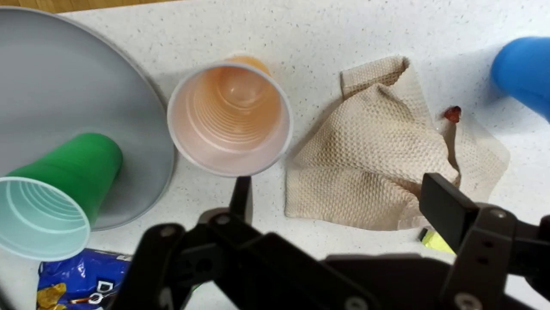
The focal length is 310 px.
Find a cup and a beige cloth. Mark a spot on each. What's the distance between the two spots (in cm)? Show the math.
Cup: pixel (60, 222), depth ~ 31.3 cm
Beige cloth: pixel (359, 166), depth ~ 32.5 cm
Gap across the image ~ 30.5 cm
Depth gap = 32.5 - 31.3 = 1.2 cm
Distance = sqrt(gap across the image**2 + depth gap**2) = sqrt(30.5**2 + 1.2**2) = 30.5 cm
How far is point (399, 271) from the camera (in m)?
0.090
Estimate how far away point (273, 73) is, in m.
0.330
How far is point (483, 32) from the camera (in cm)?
31.1
